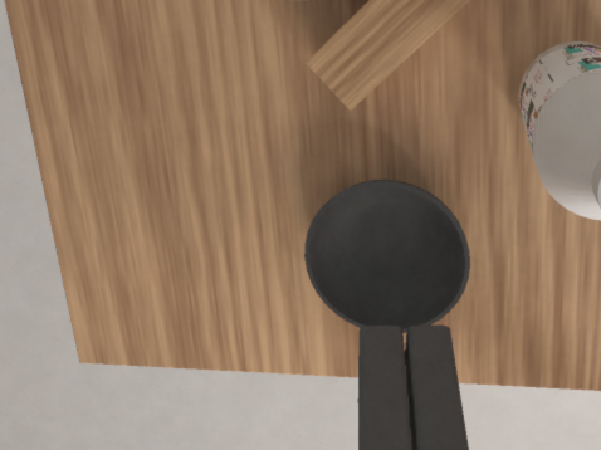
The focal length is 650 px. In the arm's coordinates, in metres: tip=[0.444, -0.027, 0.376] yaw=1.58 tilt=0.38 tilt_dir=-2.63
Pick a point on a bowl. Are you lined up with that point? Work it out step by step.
Bowl: at (387, 255)
Spot straight below the gripper: (455, 84)
Error right in the image ~ -0.038 m
Error up in the image ~ -0.118 m
Image right, in the arm's axes = (cos(yaw), sin(yaw)) = (cos(1.58), sin(1.58)) = (-0.009, 1.000)
Image up, in the arm's axes = (-sin(yaw), cos(yaw)) = (-1.000, -0.009)
Move = error right * image right + error up * image up = -0.038 * (-0.009, 1.000) + (-0.118) * (-1.000, -0.009) = (0.118, -0.037) m
New position = tip + move = (0.444, -0.027) + (0.118, -0.037) = (0.562, -0.064) m
Length of the move = sqrt(0.118**2 + (-0.037)**2) = 0.124 m
Lined up (within 0.02 m)? 0.124 >= 0.02, so no
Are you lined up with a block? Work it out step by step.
Block: at (395, 21)
Spot straight below the gripper: (455, 84)
Error right in the image ~ -0.034 m
Error up in the image ~ 0.039 m
Image right, in the arm's axes = (cos(yaw), sin(yaw)) = (cos(1.58), sin(1.58)) = (-0.009, 1.000)
Image up, in the arm's axes = (-sin(yaw), cos(yaw)) = (-1.000, -0.009)
Move = error right * image right + error up * image up = -0.034 * (-0.009, 1.000) + 0.039 * (-1.000, -0.009) = (-0.039, -0.034) m
New position = tip + move = (0.444, -0.027) + (-0.039, -0.034) = (0.405, -0.061) m
Length of the move = sqrt((-0.039)**2 + (-0.034)**2) = 0.052 m
Lined up (within 0.02 m)? 0.052 >= 0.02, so no
